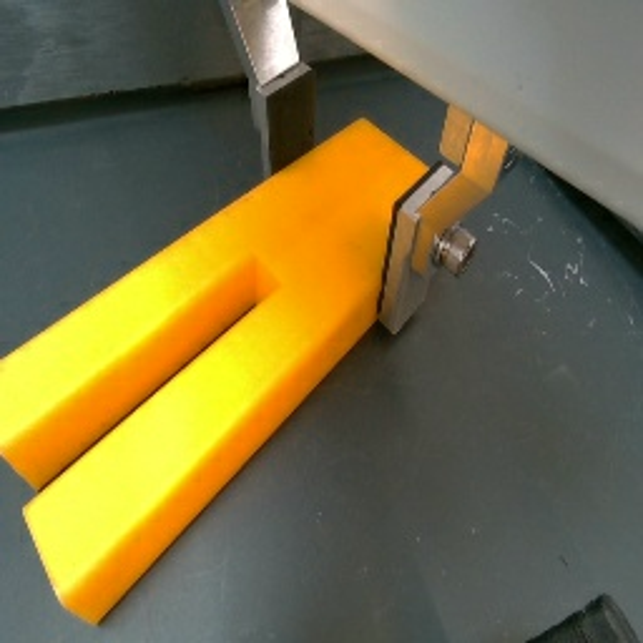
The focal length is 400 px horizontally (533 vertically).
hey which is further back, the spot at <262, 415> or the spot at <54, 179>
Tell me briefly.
The spot at <54, 179> sits farther back.

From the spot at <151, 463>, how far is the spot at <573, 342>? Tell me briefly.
Straight line: 14.6 centimeters.

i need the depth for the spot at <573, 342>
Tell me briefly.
About 14.5 centimeters from the camera.

